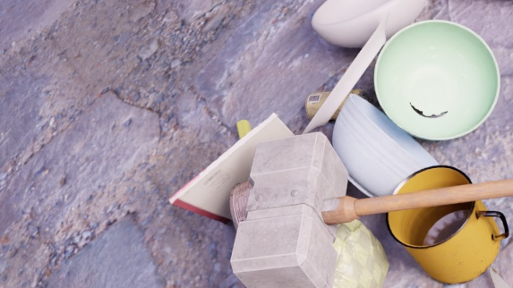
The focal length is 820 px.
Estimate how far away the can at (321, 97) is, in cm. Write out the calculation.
Edges: (304, 102), (367, 97)
True size ≈ 8.4 cm
Size in pixels = √((367 - 304)² + (102 - 97)²) = 63 px
Depth = focal length · true size / size in pixels = 820 · 8.4 / 63 = 109.3 cm
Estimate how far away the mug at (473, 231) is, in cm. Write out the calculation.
Edges: (405, 179), (488, 268)
True size ≈ 13.0 cm
Size in pixels = √((488 - 405)² + (268 - 179)²) = 122 px
Depth = focal length · true size / size in pixels = 820 · 13.0 / 122 = 87.4 cm
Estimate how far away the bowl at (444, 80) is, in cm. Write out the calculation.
Edges: (373, 80), (500, 80)
True size ≈ 15.5 cm
Size in pixels = 500 - 373 = 127 px
Depth = focal length · true size / size in pixels = 820 · 15.5 / 127 = 100.1 cm
